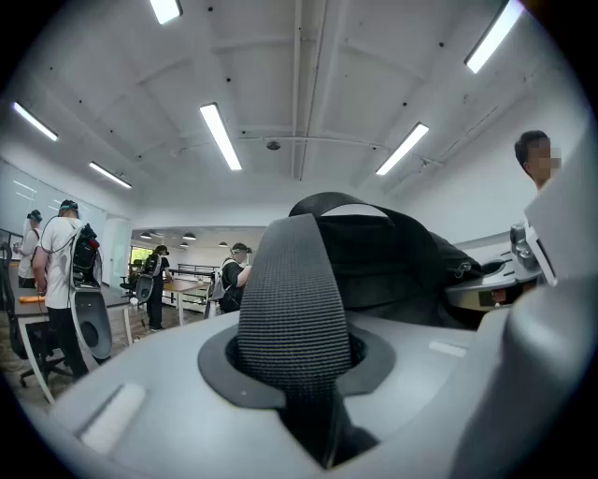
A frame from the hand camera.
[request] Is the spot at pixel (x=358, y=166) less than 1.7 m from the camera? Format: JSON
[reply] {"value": false}
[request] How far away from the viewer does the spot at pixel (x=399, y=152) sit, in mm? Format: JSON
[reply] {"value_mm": 1828}
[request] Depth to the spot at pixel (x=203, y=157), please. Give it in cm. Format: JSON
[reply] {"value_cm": 290.2}
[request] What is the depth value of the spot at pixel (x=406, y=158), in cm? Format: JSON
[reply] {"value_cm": 260.8}
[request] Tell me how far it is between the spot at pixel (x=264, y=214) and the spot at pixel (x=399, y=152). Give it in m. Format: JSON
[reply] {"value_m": 3.101}
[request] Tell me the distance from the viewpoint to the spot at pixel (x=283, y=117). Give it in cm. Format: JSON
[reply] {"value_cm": 206.3}
